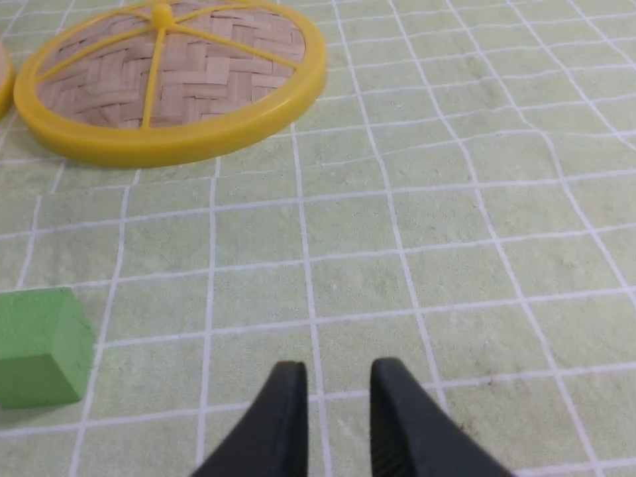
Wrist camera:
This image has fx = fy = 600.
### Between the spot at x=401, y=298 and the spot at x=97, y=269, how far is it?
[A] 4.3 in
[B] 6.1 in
B

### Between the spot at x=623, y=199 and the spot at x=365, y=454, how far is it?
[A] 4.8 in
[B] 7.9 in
B

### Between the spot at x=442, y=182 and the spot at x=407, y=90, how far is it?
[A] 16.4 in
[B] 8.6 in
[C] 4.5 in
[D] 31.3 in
C

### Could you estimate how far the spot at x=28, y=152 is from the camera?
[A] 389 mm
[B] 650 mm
A

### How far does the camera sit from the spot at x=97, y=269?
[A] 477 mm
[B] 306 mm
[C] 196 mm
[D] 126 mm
B

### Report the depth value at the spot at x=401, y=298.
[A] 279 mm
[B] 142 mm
A

